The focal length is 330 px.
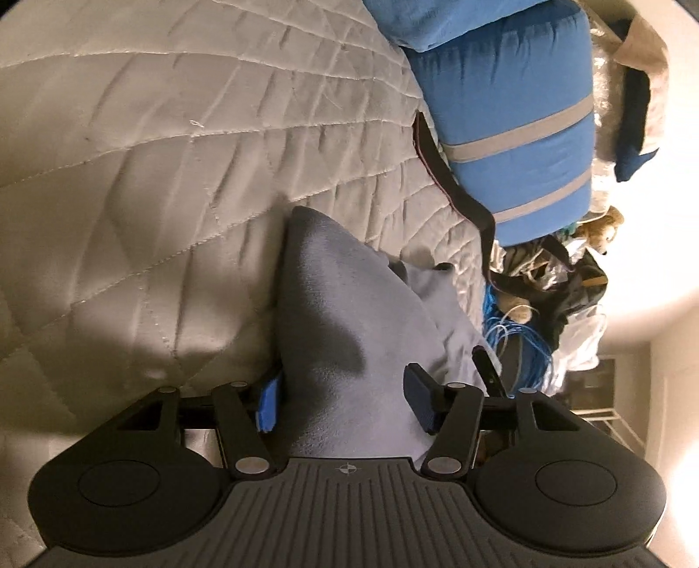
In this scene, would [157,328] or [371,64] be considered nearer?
[157,328]

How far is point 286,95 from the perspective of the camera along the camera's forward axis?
0.164 m

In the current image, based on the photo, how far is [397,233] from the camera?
305 mm

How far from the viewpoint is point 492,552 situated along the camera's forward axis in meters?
0.036

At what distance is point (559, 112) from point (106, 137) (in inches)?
23.32

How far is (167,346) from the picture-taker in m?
0.101

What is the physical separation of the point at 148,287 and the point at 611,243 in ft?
4.649

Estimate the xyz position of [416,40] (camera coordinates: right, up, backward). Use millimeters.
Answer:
(85, 310, -302)

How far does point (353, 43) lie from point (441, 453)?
0.317 meters

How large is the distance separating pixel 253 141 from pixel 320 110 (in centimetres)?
7.4

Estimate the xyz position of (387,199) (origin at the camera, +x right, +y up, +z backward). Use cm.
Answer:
(3.4, 8.1, -27.0)

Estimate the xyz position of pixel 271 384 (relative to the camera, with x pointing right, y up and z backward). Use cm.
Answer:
(-2.8, -3.3, -11.5)

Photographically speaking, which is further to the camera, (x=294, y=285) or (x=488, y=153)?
(x=488, y=153)

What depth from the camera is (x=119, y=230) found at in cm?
8.6

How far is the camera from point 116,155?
8.2cm

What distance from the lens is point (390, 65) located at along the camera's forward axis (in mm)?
299

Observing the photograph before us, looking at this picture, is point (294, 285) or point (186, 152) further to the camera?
point (294, 285)

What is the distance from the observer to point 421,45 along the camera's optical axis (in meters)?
0.311

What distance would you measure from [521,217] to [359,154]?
0.573 m

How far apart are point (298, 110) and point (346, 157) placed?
51 millimetres

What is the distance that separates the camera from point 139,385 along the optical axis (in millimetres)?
89

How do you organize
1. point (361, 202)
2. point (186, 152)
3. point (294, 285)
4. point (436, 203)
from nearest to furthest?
1. point (186, 152)
2. point (294, 285)
3. point (361, 202)
4. point (436, 203)

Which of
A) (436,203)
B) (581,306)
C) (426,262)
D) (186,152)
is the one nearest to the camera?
(186,152)
